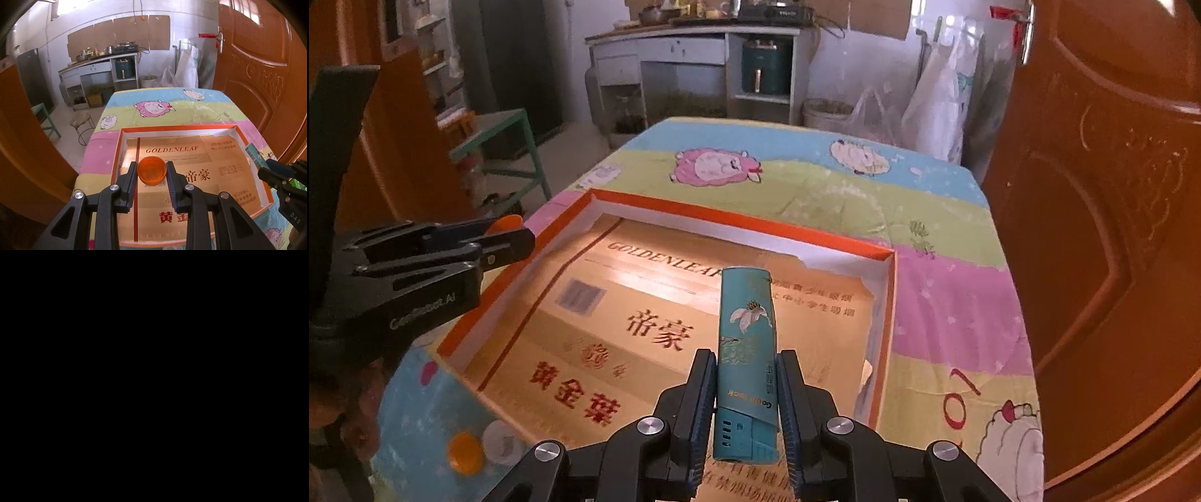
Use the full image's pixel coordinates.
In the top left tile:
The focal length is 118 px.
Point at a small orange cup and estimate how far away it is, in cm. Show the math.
Pixel: (152, 170)
Edge pixels: (151, 155), (151, 186)
Size in the image = 186 − 155 = 31 px
Real size ≈ 3.1 cm
Depth = focal length × real size ÷ size in the image = 118 × 3.1 ÷ 31 = 11.8 cm
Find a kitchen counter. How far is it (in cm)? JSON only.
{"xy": [99, 60], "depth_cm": 117.0}
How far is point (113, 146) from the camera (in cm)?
26.1
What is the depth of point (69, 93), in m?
1.478
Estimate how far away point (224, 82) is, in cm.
73.7
